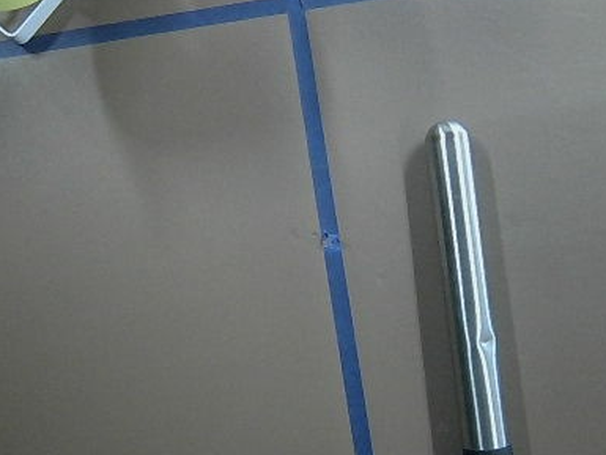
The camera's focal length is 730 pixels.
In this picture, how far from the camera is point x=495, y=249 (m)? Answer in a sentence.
I'd estimate 0.401 m.
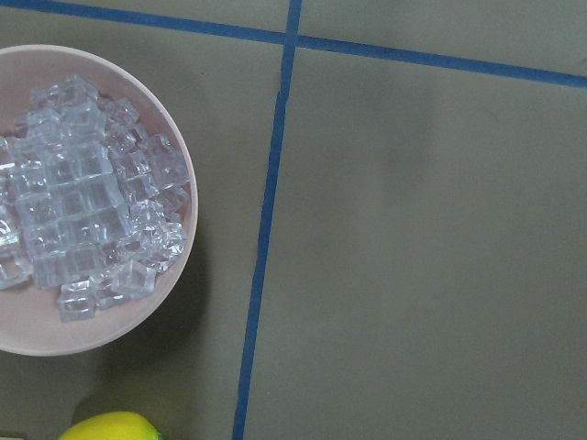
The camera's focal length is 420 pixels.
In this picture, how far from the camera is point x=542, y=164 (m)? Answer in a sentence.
I'd estimate 0.376 m.
